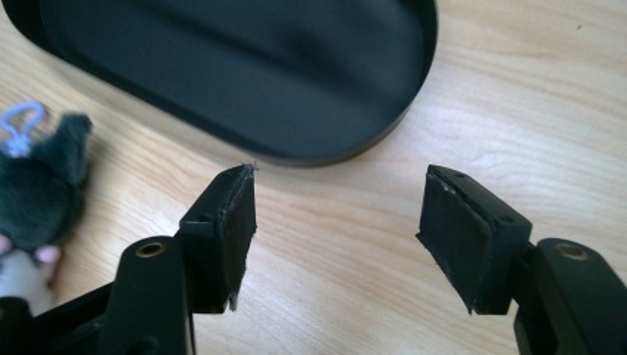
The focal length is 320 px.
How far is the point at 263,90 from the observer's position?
0.209 metres

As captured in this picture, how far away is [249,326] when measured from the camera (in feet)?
0.626

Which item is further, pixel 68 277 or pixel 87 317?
pixel 68 277

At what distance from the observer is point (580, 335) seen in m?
0.048

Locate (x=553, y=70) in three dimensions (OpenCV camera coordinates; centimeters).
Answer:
(14.5, -6.5, 19.2)

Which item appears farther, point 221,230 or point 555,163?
point 555,163

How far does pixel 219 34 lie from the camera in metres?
0.218

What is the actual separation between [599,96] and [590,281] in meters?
0.187

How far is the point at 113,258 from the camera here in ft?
0.679

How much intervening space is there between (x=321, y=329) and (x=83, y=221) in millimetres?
171

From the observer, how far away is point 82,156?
196mm

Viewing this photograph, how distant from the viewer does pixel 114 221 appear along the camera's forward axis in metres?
0.210

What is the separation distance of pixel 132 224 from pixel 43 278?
0.184 feet

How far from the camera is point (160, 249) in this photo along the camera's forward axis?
6.7 centimetres

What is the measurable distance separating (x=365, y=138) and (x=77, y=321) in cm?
16.5

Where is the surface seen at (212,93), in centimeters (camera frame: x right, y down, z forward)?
(-6.7, -5.5, 21.3)

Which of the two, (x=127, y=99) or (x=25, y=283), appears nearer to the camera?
(x=25, y=283)

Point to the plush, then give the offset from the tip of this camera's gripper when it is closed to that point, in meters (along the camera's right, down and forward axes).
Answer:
(36, 184), offset (-0.166, -0.003, 0.069)
